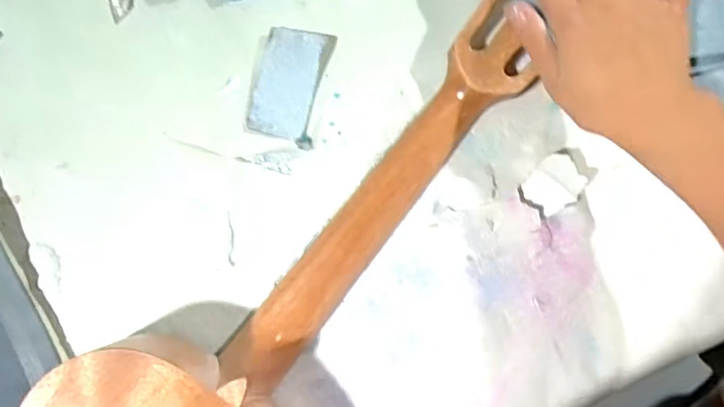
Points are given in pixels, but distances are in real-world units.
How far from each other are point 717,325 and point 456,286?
176mm

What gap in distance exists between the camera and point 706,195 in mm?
291

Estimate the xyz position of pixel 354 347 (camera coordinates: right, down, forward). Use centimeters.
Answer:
(-0.5, 10.0, 37.9)

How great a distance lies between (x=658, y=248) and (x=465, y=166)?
14.4cm

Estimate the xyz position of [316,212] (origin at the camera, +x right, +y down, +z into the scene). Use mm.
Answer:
(-32, 7, 389)

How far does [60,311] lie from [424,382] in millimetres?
257

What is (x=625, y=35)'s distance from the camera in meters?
0.317

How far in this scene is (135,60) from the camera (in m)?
0.397

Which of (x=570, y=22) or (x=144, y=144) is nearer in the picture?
(x=570, y=22)

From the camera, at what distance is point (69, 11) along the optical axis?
1.298 ft

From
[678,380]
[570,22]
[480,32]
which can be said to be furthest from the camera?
[678,380]

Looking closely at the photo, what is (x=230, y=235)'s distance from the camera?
0.385 meters

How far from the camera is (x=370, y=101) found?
394 millimetres

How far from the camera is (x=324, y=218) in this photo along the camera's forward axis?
38.9cm

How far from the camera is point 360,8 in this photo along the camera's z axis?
0.403 metres

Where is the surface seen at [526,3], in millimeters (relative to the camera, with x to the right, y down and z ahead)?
(103, -126, 345)

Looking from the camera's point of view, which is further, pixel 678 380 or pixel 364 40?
pixel 678 380

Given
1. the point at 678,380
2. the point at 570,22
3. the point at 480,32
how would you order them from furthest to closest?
the point at 678,380 > the point at 480,32 > the point at 570,22

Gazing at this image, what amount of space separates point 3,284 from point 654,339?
446 millimetres

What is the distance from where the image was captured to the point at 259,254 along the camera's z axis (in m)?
0.386

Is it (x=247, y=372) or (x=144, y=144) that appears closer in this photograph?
(x=247, y=372)

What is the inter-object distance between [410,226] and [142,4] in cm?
25.2

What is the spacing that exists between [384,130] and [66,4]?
24.8cm
